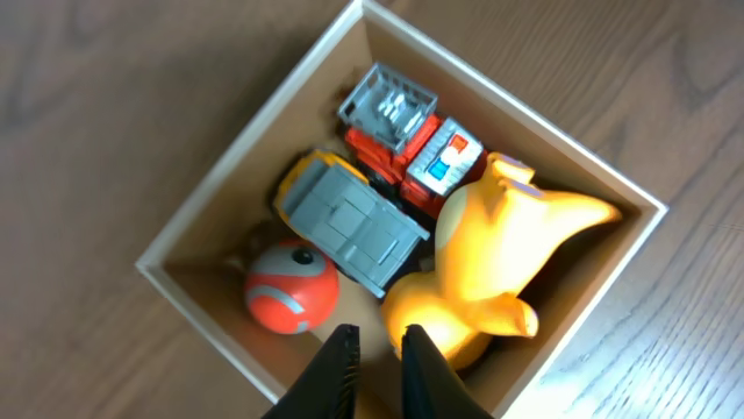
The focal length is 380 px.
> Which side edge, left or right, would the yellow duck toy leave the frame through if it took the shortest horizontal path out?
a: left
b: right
b
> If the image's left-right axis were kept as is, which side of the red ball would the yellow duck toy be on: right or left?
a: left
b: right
b
